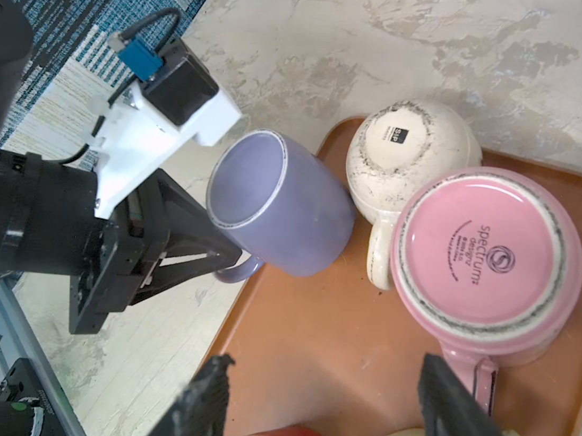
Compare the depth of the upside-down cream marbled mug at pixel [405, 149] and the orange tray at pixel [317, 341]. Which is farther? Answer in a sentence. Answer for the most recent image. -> For the upside-down cream marbled mug at pixel [405, 149] versus the orange tray at pixel [317, 341], the deeper object is the orange tray.
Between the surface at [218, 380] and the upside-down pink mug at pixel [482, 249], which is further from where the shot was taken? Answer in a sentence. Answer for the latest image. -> Between the upside-down pink mug at pixel [482, 249] and the surface at [218, 380], the greater distance from the camera belongs to the upside-down pink mug at pixel [482, 249].
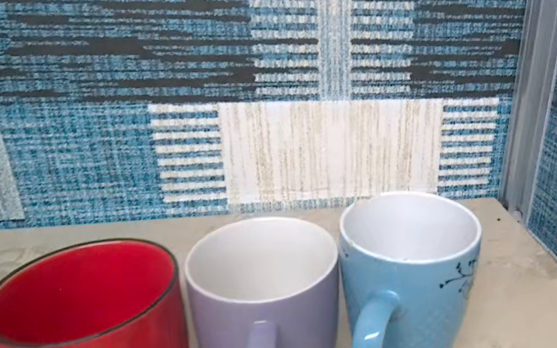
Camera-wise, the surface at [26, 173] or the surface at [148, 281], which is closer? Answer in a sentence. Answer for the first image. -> Of the surface at [26, 173] and the surface at [148, 281], the camera is closer to the surface at [26, 173].
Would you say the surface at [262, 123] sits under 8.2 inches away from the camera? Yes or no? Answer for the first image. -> no
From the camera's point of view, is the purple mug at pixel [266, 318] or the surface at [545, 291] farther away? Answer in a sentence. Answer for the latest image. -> Comparing the surface at [545, 291] with the purple mug at pixel [266, 318], the object at greater depth is the surface at [545, 291].
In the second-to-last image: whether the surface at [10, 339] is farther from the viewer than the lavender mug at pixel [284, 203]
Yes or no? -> yes
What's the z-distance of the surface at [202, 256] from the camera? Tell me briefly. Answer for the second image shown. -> The surface at [202, 256] sits 10.9 inches from the camera.
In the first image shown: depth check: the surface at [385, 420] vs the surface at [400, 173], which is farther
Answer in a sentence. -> From the camera's viewpoint, the farther of the surface at [385, 420] and the surface at [400, 173] is the surface at [385, 420].
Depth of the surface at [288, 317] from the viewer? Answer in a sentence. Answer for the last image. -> From where the picture was taken, the surface at [288, 317] is about 9.0 inches away.
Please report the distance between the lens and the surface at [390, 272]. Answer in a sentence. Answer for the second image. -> Relative to the camera, the surface at [390, 272] sits at a depth of 8.5 inches.
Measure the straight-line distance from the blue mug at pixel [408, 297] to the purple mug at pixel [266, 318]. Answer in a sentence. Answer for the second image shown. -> The distance from the blue mug at pixel [408, 297] to the purple mug at pixel [266, 318] is 2.8 inches.
